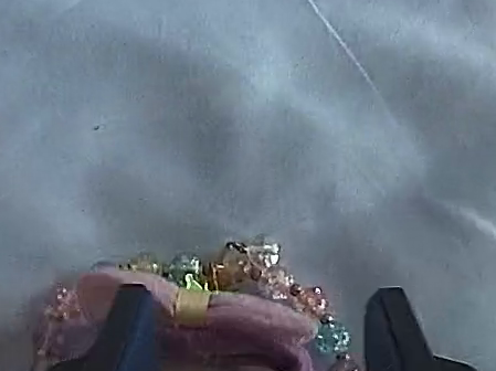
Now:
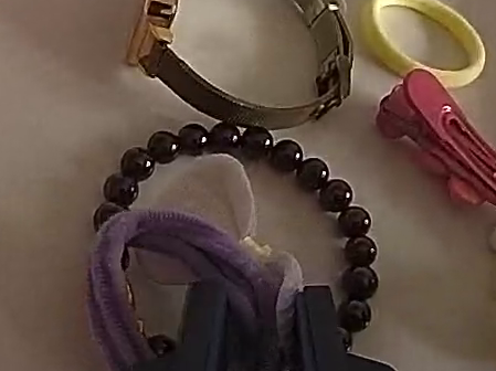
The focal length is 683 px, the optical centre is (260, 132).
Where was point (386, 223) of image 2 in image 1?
out of view
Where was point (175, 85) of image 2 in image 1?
out of view
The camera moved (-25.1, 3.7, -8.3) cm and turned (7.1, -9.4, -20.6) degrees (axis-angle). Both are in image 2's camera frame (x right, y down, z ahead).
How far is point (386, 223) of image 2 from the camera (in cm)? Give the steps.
Match in image 1: out of view, so can't triangulate
Depth by eye ≈ 16.3 cm
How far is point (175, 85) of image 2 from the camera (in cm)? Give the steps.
Match in image 1: out of view, so can't triangulate
Depth by eye ≈ 16.2 cm
